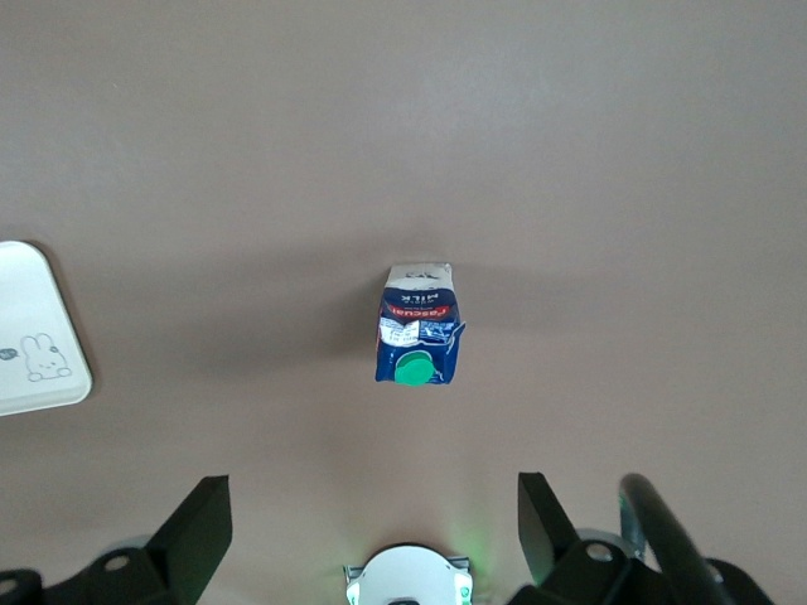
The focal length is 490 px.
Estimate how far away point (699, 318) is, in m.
0.613
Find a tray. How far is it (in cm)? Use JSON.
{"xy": [32, 334], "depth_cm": 62.2}
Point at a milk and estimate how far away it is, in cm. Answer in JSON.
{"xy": [419, 338], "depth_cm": 41.2}
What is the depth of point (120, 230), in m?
0.589
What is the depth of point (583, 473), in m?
0.678
